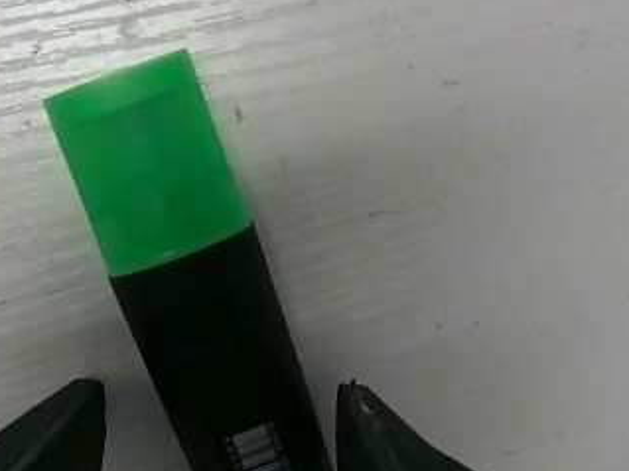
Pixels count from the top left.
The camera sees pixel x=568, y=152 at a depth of 6.2 inches.
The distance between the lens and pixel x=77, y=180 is 5.1 inches.
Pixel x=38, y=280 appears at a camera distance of 5.6 inches.
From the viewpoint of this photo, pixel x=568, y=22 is 6.1 inches away.
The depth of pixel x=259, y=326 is 5.4 inches.
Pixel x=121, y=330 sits 5.7 inches from the camera.
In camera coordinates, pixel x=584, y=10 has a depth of 6.1 inches.
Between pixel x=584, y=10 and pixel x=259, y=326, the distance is 3.4 inches.
